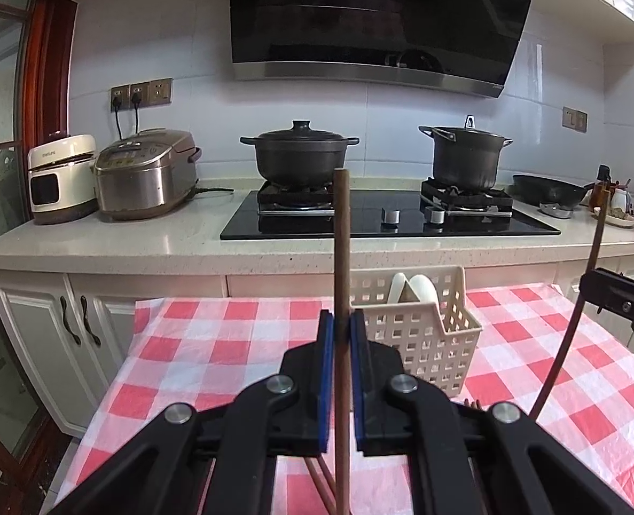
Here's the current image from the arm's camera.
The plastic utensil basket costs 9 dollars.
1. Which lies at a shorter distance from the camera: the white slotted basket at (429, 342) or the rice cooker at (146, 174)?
the white slotted basket
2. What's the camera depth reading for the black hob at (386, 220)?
approximately 671 mm
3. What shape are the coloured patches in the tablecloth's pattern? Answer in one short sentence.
They are squares in a checked pattern.
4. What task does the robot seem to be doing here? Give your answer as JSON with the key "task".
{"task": "handling thin brown sticks, like chopsticks, at a kitchen table"}
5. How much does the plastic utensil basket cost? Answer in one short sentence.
It costs 9 dollars.
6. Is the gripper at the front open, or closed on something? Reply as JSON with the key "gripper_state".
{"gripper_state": "closed on something"}
